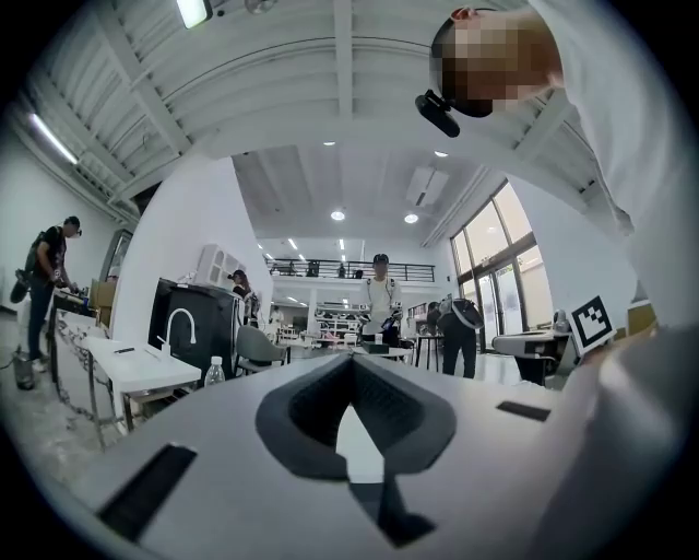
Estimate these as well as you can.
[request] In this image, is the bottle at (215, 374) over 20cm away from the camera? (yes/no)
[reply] yes
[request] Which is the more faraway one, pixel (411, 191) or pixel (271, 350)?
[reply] Pixel (411, 191) is farther.
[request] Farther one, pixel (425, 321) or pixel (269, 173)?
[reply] My answer is pixel (269, 173).
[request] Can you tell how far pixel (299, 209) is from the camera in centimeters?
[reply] That's 648cm.
